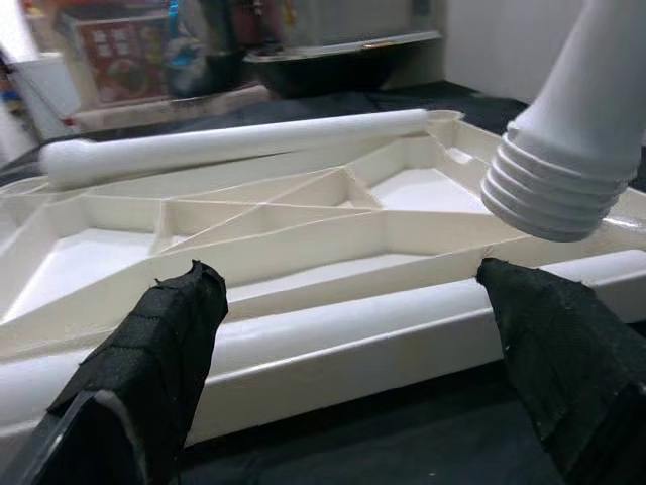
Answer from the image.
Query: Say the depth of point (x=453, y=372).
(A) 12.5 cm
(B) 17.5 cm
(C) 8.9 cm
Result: (B)
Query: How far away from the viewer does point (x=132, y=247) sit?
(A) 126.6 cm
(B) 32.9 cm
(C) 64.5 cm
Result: (B)
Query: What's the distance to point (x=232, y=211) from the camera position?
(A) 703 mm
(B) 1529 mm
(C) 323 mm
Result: (C)
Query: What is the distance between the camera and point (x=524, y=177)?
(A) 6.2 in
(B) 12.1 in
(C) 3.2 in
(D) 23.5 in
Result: (A)
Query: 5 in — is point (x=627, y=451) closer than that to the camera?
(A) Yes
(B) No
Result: (A)
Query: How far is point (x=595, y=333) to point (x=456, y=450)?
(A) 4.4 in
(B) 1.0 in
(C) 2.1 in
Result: (A)
